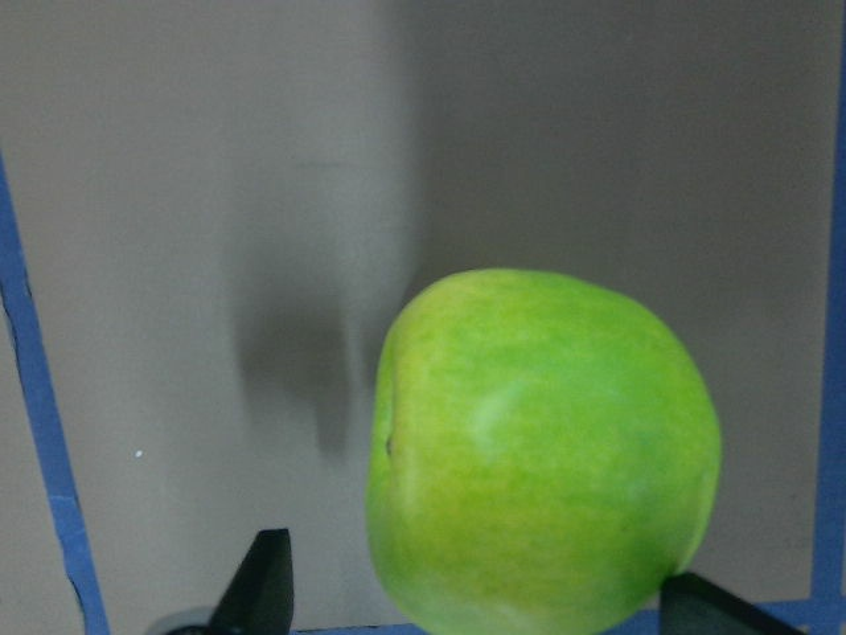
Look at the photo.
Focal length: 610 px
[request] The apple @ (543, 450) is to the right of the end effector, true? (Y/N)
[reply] Y
